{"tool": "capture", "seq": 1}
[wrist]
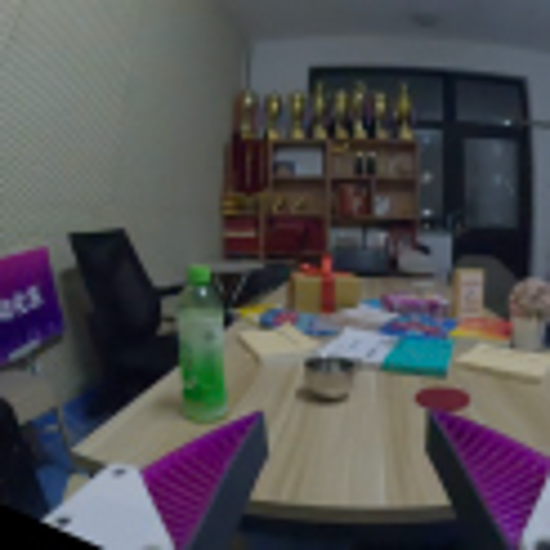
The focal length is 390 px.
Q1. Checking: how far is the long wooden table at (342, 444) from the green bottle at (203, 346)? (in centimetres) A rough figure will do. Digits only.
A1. 21

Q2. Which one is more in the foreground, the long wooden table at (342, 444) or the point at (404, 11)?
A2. long wooden table at (342, 444)

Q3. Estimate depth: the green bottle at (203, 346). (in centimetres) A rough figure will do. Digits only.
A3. 49

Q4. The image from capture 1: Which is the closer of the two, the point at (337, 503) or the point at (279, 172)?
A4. point at (337, 503)

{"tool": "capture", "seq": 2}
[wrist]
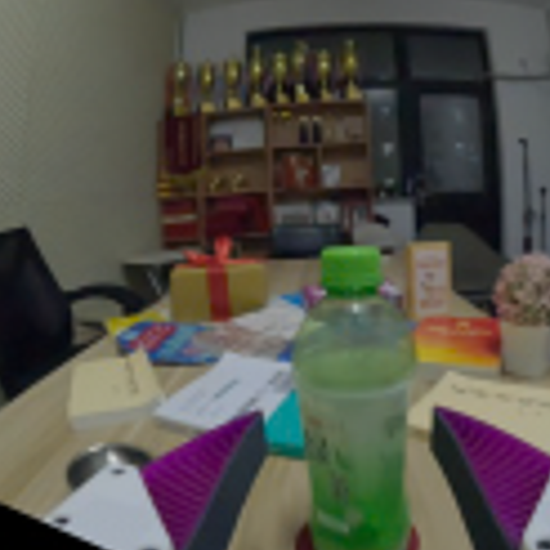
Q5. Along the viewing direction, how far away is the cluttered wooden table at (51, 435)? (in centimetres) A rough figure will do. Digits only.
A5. 38

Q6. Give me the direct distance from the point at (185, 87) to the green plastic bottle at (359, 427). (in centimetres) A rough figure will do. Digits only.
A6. 361

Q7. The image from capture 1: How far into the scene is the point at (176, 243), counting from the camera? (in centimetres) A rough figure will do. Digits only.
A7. 287

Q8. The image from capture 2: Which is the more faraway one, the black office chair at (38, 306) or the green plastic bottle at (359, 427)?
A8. black office chair

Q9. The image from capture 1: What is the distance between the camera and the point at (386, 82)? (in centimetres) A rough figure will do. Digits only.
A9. 346

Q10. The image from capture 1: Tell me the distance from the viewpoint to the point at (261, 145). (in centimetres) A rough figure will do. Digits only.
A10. 358

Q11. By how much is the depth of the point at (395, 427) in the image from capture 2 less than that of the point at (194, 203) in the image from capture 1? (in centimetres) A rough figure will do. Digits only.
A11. 293

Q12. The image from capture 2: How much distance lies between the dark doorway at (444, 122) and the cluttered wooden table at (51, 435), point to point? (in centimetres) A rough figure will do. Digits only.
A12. 362

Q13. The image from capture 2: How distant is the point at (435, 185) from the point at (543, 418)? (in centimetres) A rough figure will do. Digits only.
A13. 329

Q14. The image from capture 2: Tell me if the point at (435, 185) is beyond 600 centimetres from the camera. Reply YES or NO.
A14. NO

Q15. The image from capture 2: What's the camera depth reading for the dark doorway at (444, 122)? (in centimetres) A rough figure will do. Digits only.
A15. 310

